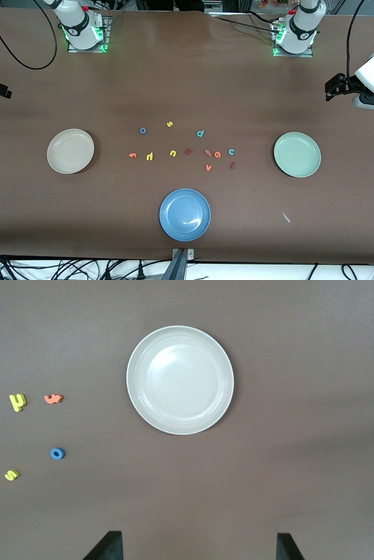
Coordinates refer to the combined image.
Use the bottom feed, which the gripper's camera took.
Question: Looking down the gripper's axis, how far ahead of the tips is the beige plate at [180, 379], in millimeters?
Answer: About 357 mm

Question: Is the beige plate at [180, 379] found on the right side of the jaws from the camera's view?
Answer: Nope

